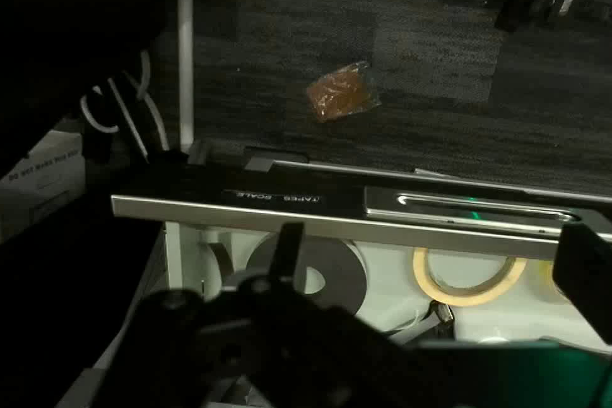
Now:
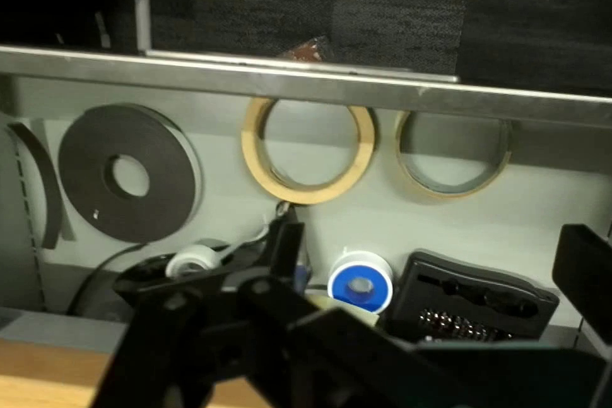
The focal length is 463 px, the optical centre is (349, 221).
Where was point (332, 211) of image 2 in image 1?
[481, 311]
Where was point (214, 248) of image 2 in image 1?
hidden
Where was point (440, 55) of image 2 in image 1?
[482, 77]
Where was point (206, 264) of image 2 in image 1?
hidden
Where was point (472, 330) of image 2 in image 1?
out of view
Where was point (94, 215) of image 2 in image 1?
hidden
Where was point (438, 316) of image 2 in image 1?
hidden
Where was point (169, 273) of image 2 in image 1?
hidden
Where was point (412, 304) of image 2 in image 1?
hidden
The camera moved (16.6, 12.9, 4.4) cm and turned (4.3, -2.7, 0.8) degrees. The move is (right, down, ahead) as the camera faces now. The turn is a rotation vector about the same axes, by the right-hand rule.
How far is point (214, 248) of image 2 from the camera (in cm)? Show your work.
Same point in image 1: hidden, so can't triangulate
Depth by eye ~ 41.0 cm
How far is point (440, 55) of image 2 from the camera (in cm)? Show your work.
Same point in image 1: (482, 77)
Lens distortion: small
Without the rotation = (482, 77) rotated by (-4.3, 2.7, -0.8) degrees = (501, 111)
Disparity in x = 501 - 440 = 61 px
Pixels from centre = 501 - 349 = 152 px
Depth = (focal length * move right - pixels from centre * move ahead) / disparity = (463 * 16.6 - 152 * 4.4) / 61 = (7685.8 - 668.8) / 61 = 7017 / 61 = 115.0 cm
